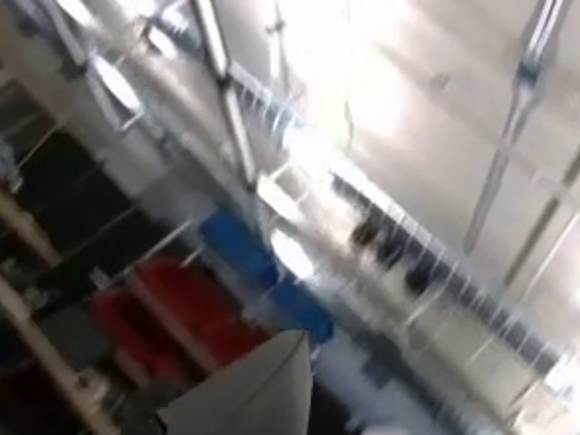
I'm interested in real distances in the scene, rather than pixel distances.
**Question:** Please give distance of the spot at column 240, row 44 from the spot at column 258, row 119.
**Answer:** roughly 550 mm

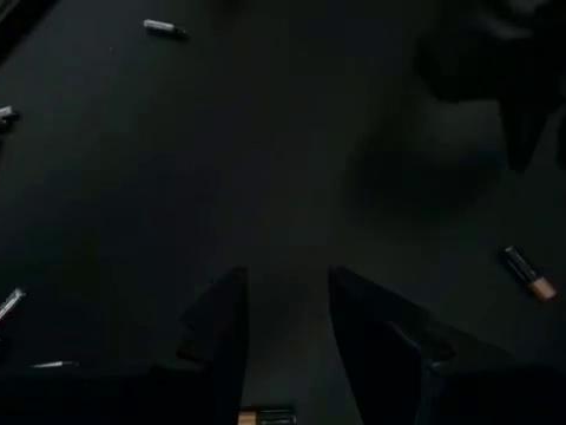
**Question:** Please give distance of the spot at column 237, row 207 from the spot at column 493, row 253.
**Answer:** roughly 232 mm

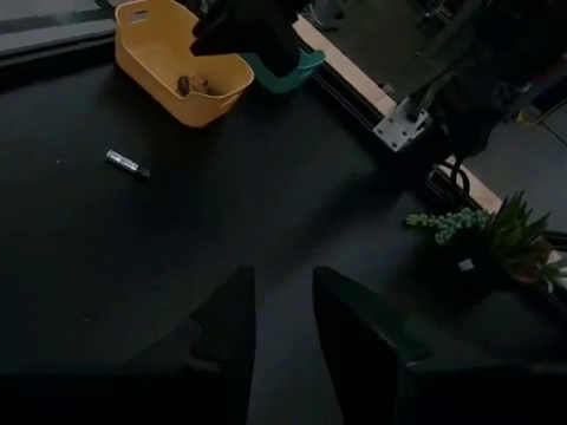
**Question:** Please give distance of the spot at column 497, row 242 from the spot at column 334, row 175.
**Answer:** roughly 214 mm

